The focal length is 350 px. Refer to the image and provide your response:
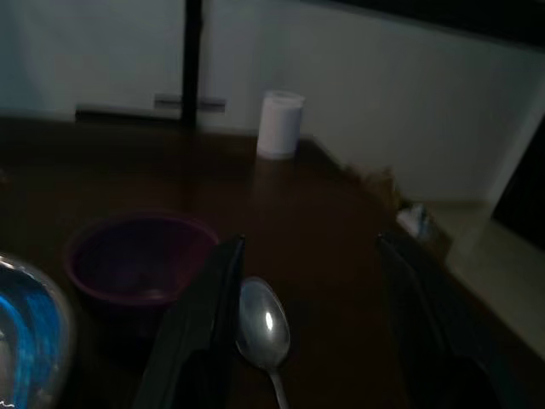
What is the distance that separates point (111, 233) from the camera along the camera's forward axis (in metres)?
0.246

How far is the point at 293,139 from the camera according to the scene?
2.008 ft

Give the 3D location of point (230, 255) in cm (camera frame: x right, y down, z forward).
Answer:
(-1.0, 1.4, 8.8)

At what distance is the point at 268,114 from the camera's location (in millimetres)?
600

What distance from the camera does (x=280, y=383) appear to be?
0.718 feet

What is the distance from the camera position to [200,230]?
0.851ft

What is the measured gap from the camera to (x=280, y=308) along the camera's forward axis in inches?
10.57

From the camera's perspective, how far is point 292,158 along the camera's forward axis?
24.86 inches

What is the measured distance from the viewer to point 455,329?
0.070 metres

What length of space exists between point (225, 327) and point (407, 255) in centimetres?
4.8

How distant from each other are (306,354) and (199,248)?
0.108 m

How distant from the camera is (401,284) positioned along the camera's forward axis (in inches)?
3.33

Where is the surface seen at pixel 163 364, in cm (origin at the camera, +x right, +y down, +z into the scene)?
(-2.0, 3.1, 6.5)

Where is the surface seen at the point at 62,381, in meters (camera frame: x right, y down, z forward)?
(-0.105, 0.091, 0.174)
